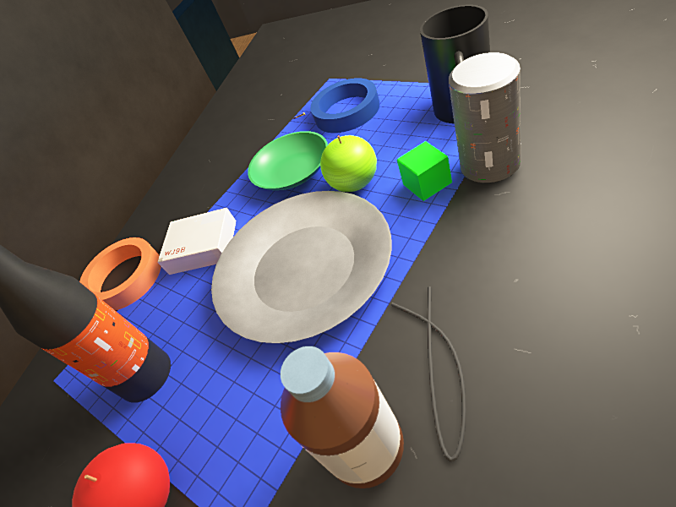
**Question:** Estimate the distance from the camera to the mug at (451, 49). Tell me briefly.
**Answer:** Around 51.8 centimetres.

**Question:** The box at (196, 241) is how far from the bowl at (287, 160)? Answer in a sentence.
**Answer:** I get 18.0 centimetres.

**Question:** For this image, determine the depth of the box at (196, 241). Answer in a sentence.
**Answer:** It's roughly 55.8 centimetres from the lens.

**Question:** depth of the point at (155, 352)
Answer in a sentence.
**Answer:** I'd say 46.0 centimetres.

